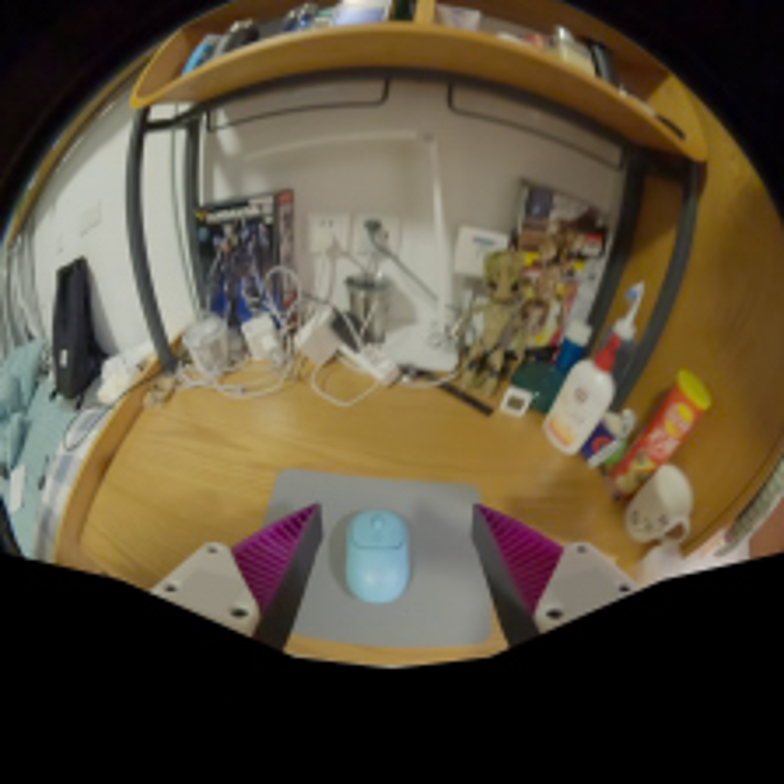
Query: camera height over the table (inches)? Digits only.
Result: 13.4
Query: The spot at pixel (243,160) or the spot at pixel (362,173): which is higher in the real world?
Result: spot at pixel (243,160)
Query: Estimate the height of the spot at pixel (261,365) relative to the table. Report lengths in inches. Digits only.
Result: 0.0
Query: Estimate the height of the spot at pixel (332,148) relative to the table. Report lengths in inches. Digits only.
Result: 15.2
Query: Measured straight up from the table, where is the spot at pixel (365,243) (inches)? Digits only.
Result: 7.5
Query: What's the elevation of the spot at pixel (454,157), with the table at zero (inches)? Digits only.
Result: 15.0
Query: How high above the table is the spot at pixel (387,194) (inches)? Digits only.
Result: 11.5
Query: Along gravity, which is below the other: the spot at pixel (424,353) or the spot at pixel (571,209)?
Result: spot at pixel (424,353)
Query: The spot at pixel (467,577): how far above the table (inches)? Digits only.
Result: 0.0
